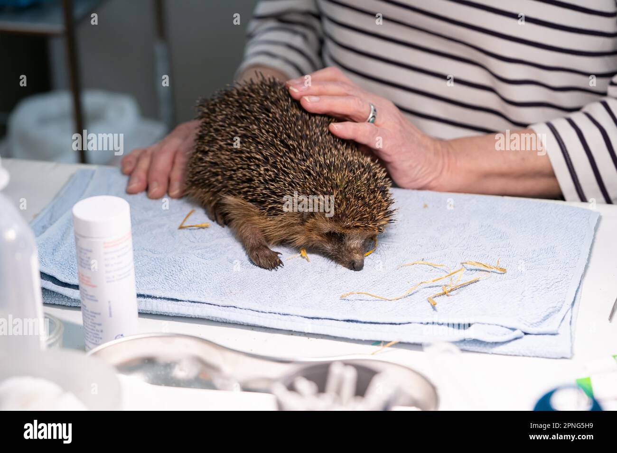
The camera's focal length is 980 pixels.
Depth reading at the bottle cap?
Answer: approx. 810 millimetres
Quick one: depth of the white plastic container at (x=105, y=268)?
Answer: approx. 828 millimetres
Where along the depth axis is the surface at (x=490, y=349), counting from the camera?
Answer: approx. 906 millimetres
For my depth test, please say which of the stainless steel bowl at (x=234, y=365) and the light blue towel at (x=322, y=285) is the farther object.
Answer: the light blue towel
How far does the surface at (x=578, y=376) lie from the point of view of this shot?
Answer: approx. 875 millimetres
is the surface at (x=294, y=273) nearer to camera compared to the surface at (x=451, y=75)
(yes/no)
Answer: yes
